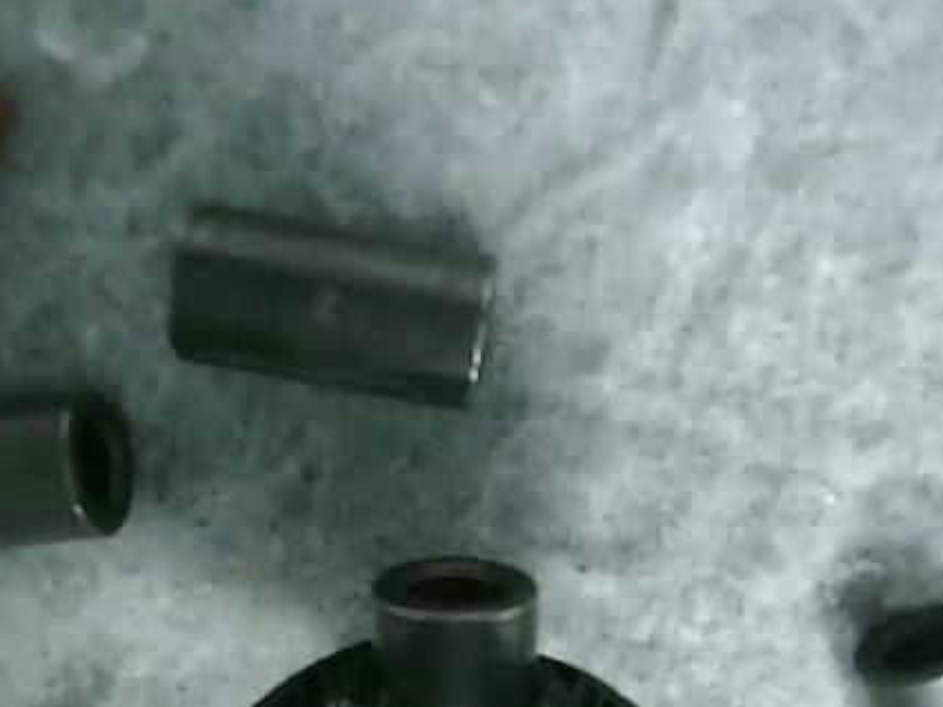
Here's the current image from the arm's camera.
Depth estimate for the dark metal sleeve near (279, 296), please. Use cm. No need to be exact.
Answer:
I'd estimate 11 cm.
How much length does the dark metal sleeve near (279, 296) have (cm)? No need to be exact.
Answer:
Looks like 3 cm.
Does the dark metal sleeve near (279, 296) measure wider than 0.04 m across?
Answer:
No.
